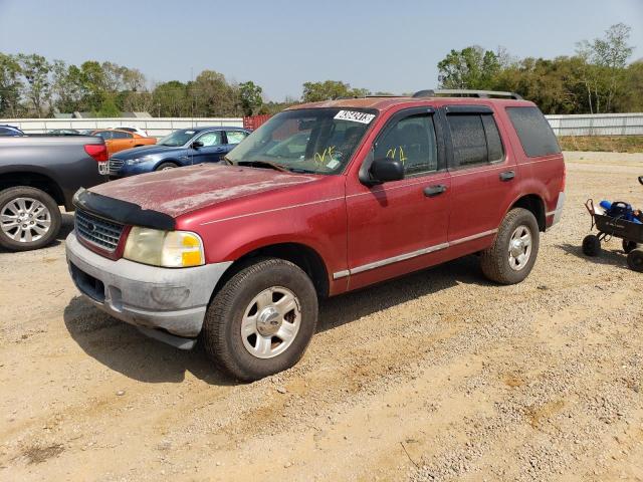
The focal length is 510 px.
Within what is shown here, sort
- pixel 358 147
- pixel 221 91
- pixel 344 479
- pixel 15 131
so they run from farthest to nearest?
1. pixel 221 91
2. pixel 15 131
3. pixel 358 147
4. pixel 344 479

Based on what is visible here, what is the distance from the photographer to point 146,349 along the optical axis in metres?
3.88

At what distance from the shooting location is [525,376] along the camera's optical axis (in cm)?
354

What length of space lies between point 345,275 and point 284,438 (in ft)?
4.27

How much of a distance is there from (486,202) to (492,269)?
0.79 meters

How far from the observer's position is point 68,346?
3.92 metres

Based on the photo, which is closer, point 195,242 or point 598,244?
point 195,242

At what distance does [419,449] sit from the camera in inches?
110

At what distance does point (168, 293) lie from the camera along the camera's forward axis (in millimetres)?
2975

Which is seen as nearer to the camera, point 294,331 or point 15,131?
point 294,331

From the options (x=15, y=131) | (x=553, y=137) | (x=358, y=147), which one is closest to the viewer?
(x=358, y=147)

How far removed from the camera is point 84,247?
362 centimetres

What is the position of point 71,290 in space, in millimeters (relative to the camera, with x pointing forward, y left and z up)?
(5105, 2492, -496)

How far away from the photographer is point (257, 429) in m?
2.96

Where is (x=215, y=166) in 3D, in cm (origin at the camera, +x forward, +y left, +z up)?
(443, 92, 65)

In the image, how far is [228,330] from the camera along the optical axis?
317 cm

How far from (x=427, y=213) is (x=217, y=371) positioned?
2070 millimetres

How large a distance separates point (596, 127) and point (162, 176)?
129ft

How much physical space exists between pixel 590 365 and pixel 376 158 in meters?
2.17

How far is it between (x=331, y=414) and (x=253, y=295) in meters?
0.87

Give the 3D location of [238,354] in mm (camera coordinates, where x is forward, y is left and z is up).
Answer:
(3256, 528, -726)

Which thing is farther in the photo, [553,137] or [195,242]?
[553,137]

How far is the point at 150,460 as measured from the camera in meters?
2.69
